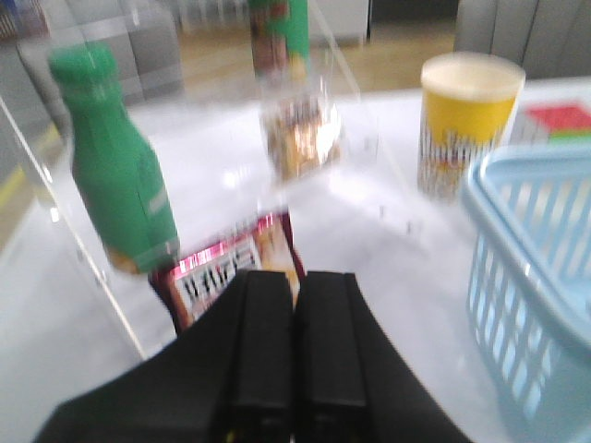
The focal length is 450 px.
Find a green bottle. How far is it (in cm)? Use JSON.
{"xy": [115, 168], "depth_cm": 34.3}
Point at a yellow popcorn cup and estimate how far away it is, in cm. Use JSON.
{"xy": [471, 88], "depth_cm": 55.6}
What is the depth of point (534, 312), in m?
0.280
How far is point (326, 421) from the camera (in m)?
0.070
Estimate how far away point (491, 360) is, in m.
0.423
